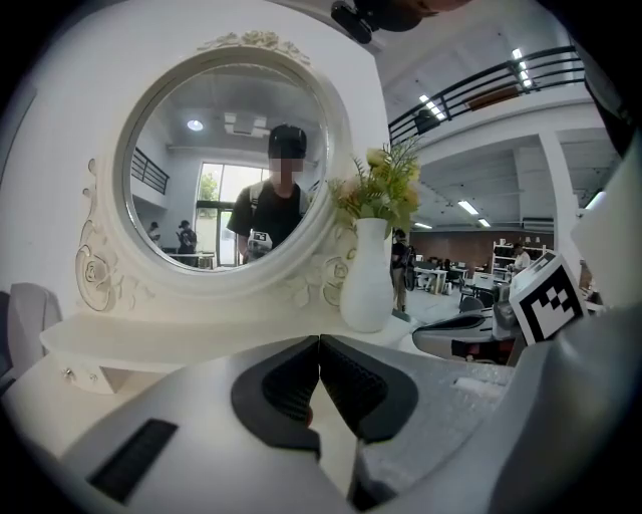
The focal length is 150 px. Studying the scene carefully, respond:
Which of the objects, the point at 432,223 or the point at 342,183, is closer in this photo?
the point at 342,183

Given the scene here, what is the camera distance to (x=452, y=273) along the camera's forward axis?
3.977 metres

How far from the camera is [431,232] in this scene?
4.286 meters

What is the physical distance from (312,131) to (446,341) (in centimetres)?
44.4

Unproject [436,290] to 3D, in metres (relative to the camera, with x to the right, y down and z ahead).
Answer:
(3.676, 1.047, 4.037)

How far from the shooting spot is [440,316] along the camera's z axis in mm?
2500

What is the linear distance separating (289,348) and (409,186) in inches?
11.22

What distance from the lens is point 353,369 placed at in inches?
2.61

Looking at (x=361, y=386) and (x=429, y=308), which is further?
(x=429, y=308)

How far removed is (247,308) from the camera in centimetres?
25.6

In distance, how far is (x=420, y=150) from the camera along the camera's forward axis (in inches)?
72.32

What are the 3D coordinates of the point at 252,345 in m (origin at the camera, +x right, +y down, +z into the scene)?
(-0.101, 0.131, 0.194)

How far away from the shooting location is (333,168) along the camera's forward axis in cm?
28.5

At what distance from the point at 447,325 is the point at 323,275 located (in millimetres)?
223

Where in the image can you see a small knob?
(69, 374)

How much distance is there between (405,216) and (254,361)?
29.2 centimetres

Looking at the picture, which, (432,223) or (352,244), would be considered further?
(432,223)

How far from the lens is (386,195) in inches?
8.53
